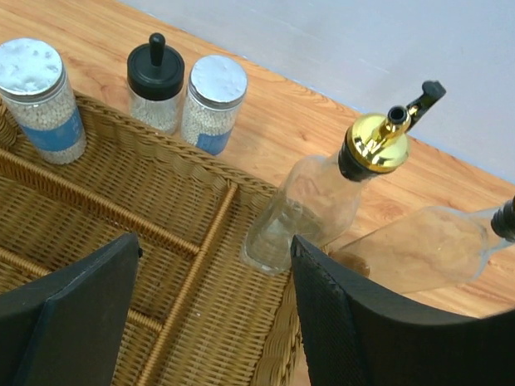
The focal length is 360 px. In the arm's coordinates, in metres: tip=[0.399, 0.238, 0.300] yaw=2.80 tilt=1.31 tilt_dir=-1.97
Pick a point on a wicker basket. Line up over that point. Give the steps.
Wicker basket: pixel (7, 215)
Spot straight below the gripper: (175, 311)
Gap right in the image: about -0.189 m
Gap up in the image: about 0.104 m
Image right, in the arm's axes = (cos(yaw), sin(yaw)) = (cos(2.80), sin(2.80)) = (-0.942, 0.335)
Image up, in the arm's axes = (-sin(yaw), cos(yaw)) = (-0.335, -0.942)
Move = gap right * image right + gap up * image up = -0.189 * (-0.942, 0.335) + 0.104 * (-0.335, -0.942) = (0.143, -0.161) m
Goal = tip + move = (0.399, 0.238) + (0.143, -0.161) = (0.542, 0.077) m
Length of the move = sqrt(0.143^2 + (-0.161)^2) = 0.215 m
Lined up already (within 0.02 m)? 0.215 >= 0.02, so no
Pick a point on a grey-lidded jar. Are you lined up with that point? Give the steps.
Grey-lidded jar: pixel (217, 86)
Spot straight below the gripper: (175, 311)
Gap right in the image: about 0.021 m
Gap up in the image: about 0.193 m
Image right, in the arm's axes = (cos(yaw), sin(yaw)) = (cos(2.80), sin(2.80)) = (-0.942, 0.335)
Image up, in the arm's axes = (-sin(yaw), cos(yaw)) = (-0.335, -0.942)
Move = gap right * image right + gap up * image up = 0.021 * (-0.942, 0.335) + 0.193 * (-0.335, -0.942) = (-0.084, -0.175) m
Goal = tip + move = (0.399, 0.238) + (-0.084, -0.175) = (0.315, 0.063) m
Length of the move = sqrt((-0.084)^2 + (-0.175)^2) = 0.194 m
Lined up (within 0.02 m)? 0.194 >= 0.02, so no
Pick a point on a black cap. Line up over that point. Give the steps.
Black cap: pixel (156, 62)
Spot straight below the gripper: (175, 311)
Gap right in the image: about -0.038 m
Gap up in the image: about 0.241 m
Image right, in the arm's axes = (cos(yaw), sin(yaw)) = (cos(2.80), sin(2.80)) = (-0.942, 0.335)
Image up, in the arm's axes = (-sin(yaw), cos(yaw)) = (-0.335, -0.942)
Move = gap right * image right + gap up * image up = -0.038 * (-0.942, 0.335) + 0.241 * (-0.335, -0.942) = (-0.045, -0.240) m
Goal = tip + move = (0.399, 0.238) + (-0.045, -0.240) = (0.354, -0.002) m
Length of the move = sqrt((-0.045)^2 + (-0.240)^2) = 0.244 m
Lined up already (within 0.02 m)? 0.244 >= 0.02, so no
